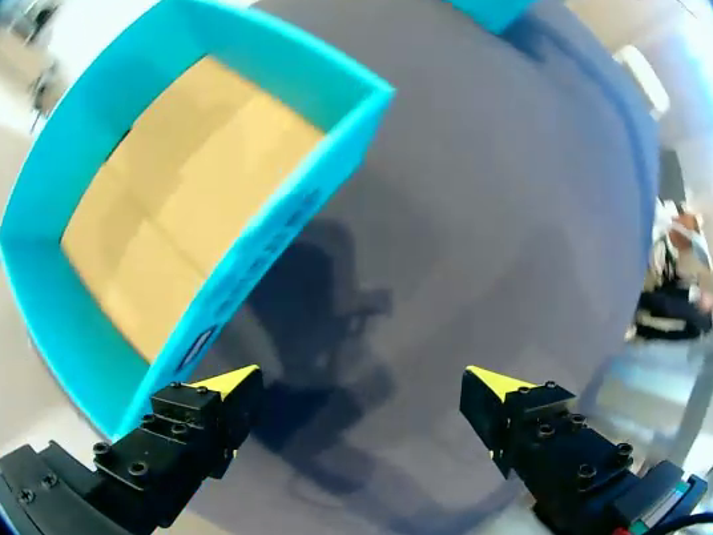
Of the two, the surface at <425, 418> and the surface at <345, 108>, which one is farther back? I'd go with the surface at <425, 418>.
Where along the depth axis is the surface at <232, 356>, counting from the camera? The surface at <232, 356> sits about 11.3 inches away.
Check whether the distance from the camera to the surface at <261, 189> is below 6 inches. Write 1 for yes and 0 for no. 0
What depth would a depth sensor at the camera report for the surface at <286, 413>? It's roughly 11.7 inches from the lens.
